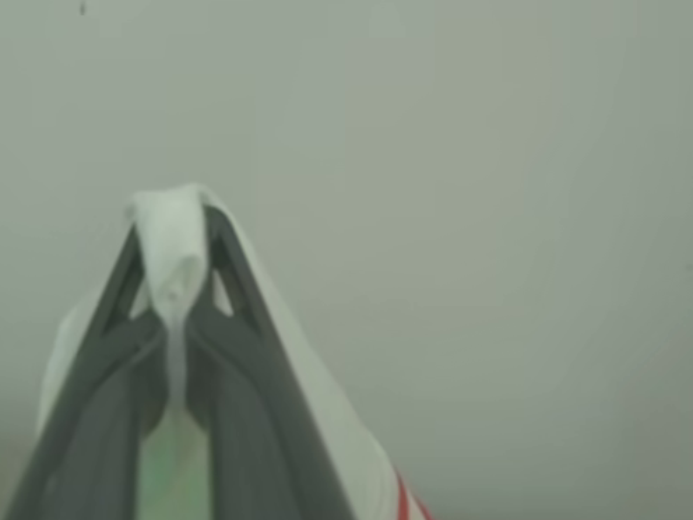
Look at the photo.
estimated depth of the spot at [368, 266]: 56.7 centimetres
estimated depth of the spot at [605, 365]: 69.6 centimetres
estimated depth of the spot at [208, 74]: 46.3 centimetres
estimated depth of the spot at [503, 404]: 67.3 centimetres
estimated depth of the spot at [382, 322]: 59.3 centimetres
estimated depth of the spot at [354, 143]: 52.3 centimetres
